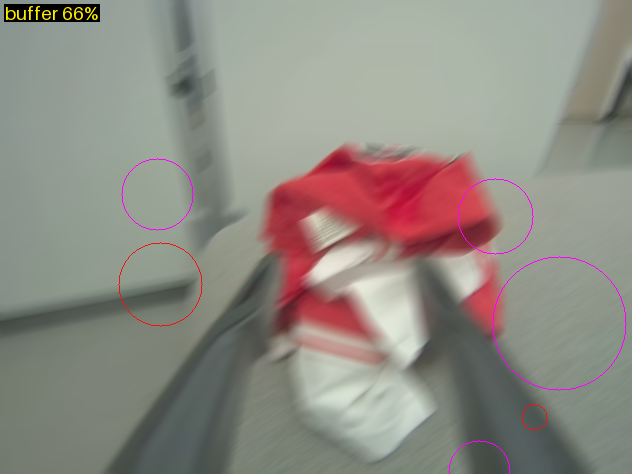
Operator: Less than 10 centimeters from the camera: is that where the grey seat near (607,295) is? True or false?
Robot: false
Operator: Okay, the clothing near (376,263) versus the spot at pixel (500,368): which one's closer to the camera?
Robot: the spot at pixel (500,368)
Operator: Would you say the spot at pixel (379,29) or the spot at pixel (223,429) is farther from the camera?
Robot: the spot at pixel (379,29)
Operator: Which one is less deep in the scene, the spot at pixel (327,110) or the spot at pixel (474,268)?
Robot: the spot at pixel (474,268)
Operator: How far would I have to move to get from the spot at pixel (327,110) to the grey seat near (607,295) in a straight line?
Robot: 56.7 centimeters
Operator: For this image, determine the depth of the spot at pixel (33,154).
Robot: 55.5 centimeters
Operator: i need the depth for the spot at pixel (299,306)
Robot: 22.7 centimeters
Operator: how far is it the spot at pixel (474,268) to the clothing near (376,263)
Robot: 7.0 centimeters
